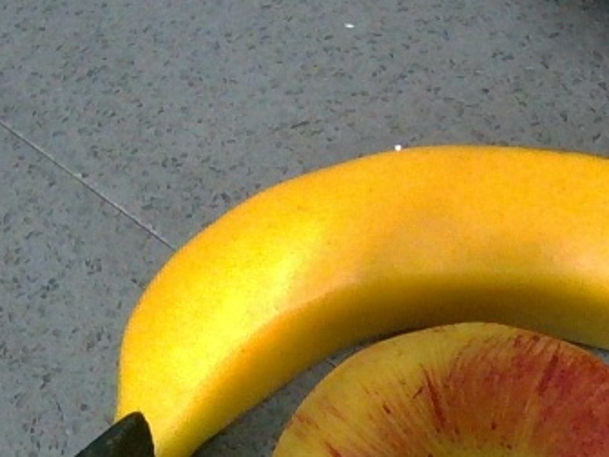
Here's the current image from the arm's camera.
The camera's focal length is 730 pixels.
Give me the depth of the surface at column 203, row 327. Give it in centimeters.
approx. 15.2 cm
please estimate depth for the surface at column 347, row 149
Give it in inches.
approx. 8.3 in
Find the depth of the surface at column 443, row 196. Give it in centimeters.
approx. 14.8 cm
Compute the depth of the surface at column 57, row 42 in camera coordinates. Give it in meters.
approx. 0.264 m
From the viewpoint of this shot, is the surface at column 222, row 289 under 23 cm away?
yep
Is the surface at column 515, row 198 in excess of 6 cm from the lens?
yep
